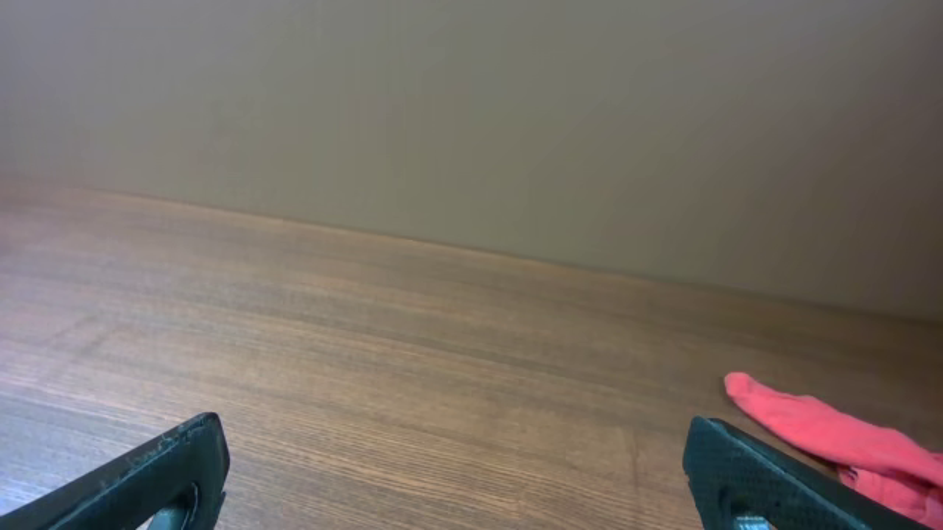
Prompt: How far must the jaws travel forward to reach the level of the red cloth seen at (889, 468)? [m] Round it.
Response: About 0.17 m.

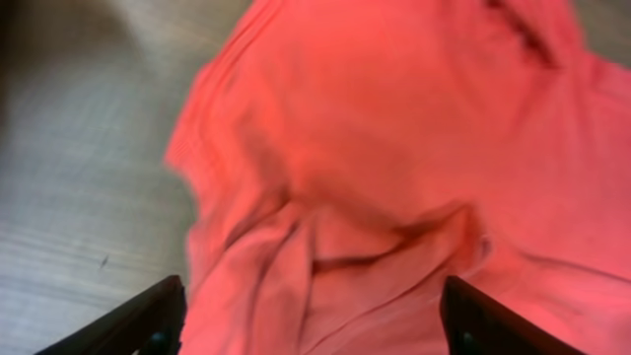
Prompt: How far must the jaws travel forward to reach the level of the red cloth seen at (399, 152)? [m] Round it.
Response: About 0.14 m.

